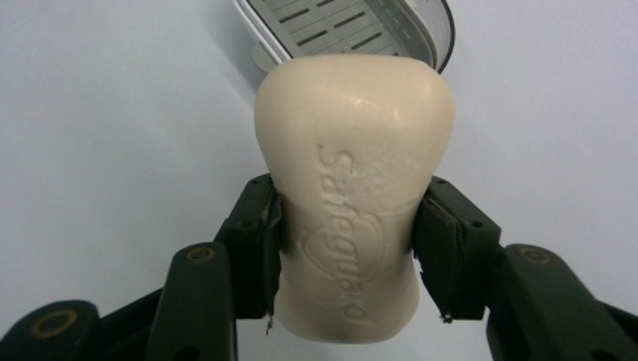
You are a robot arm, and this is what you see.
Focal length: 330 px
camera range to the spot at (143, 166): 201mm
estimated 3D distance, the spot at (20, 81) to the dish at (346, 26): 202mm
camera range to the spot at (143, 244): 195mm
